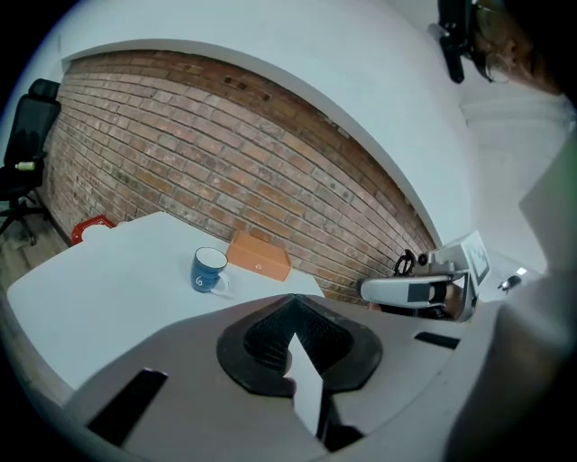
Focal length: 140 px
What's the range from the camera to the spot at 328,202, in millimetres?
Depth: 606 millimetres.

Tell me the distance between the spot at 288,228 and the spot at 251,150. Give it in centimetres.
Straight line: 36.2 centimetres.

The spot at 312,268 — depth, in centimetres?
That's 69.1 centimetres.

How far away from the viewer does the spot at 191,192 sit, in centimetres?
46.7 centimetres or so.

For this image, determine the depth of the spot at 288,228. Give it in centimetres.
Roughly 60.1 centimetres from the viewpoint.

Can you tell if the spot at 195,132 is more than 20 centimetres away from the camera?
Yes

